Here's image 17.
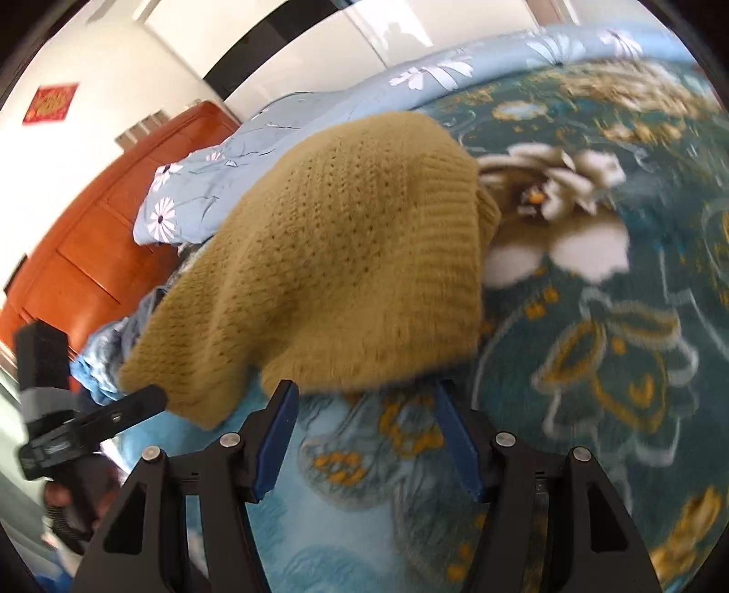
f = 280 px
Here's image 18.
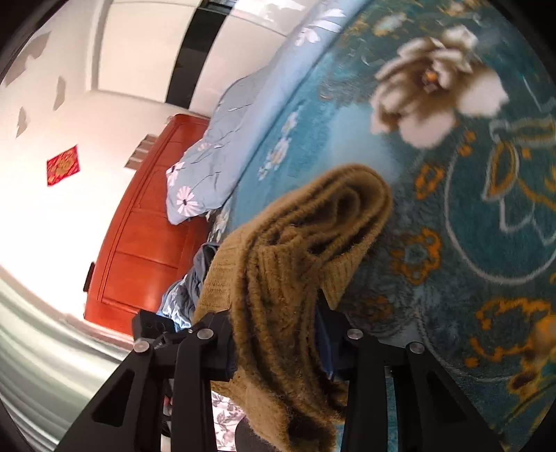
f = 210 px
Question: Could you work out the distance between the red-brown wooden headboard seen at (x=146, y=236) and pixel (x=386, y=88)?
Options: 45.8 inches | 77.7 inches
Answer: 45.8 inches

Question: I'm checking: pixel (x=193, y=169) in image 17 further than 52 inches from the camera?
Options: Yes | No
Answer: No

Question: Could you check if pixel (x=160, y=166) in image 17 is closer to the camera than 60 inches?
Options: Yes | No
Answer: Yes

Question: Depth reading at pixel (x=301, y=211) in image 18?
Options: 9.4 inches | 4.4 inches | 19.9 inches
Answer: 4.4 inches

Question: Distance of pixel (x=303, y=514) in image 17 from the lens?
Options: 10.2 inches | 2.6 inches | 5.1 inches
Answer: 5.1 inches

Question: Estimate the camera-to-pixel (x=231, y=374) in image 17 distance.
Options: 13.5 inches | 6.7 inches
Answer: 6.7 inches

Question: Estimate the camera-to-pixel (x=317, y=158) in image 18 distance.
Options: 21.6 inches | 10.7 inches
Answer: 10.7 inches

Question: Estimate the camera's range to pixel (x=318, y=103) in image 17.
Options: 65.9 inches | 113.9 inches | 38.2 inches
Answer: 38.2 inches

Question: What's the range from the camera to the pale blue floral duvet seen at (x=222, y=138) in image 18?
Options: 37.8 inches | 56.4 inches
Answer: 37.8 inches

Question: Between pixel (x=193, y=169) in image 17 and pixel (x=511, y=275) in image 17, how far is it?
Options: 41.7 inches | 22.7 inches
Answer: 41.7 inches

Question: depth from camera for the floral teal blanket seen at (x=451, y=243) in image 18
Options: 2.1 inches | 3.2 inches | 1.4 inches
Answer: 3.2 inches

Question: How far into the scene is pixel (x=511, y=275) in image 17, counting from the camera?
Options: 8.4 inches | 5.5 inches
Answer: 5.5 inches

